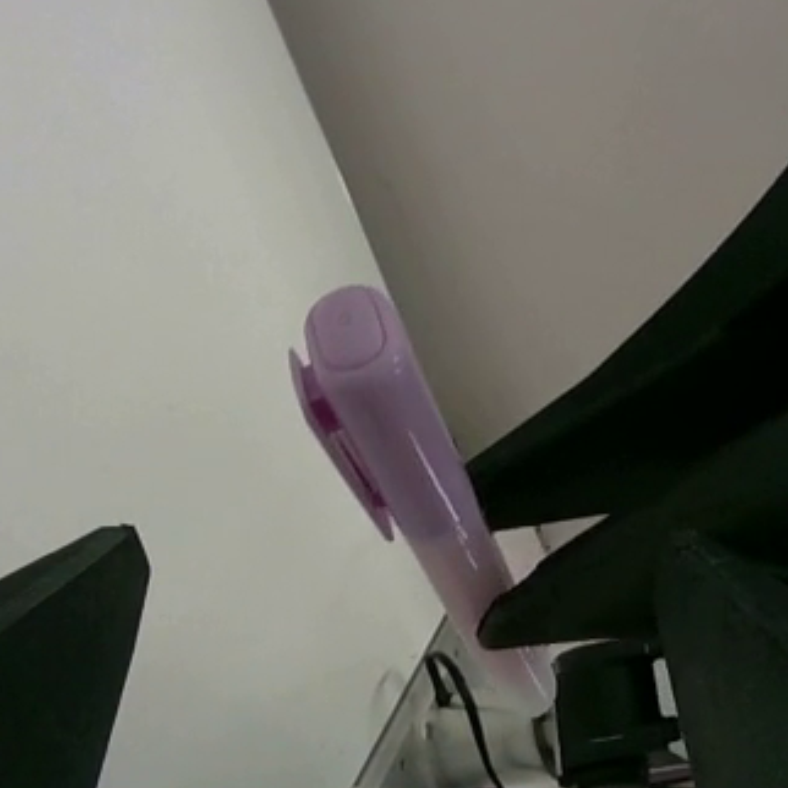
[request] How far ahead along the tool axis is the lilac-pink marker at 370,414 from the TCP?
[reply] 0.9 centimetres
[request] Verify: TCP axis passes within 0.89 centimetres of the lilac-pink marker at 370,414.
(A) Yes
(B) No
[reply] B
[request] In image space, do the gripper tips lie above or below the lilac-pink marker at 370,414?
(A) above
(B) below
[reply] B
